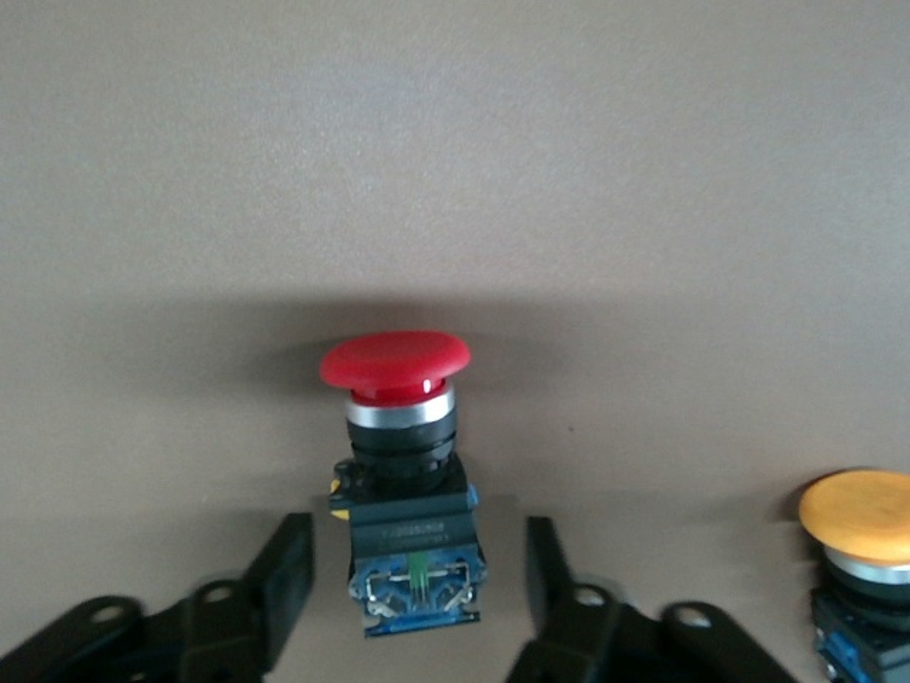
**Question:** So is the like orange-yellow-capped button located at x=862, y=548 left of the fingers, or right of them?
(1) right
(2) left
**Answer:** 1

